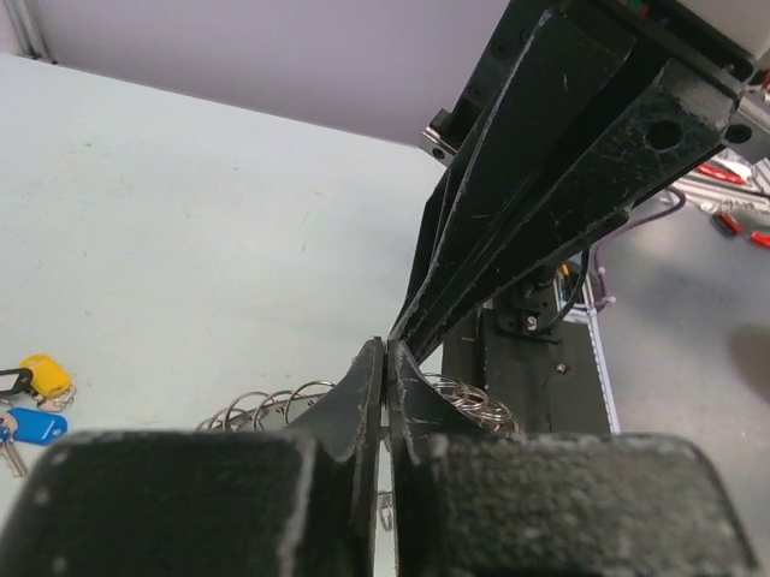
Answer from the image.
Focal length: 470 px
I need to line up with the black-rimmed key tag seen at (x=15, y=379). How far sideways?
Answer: left: 28.0cm
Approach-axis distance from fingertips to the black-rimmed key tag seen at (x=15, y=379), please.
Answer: 9.2cm
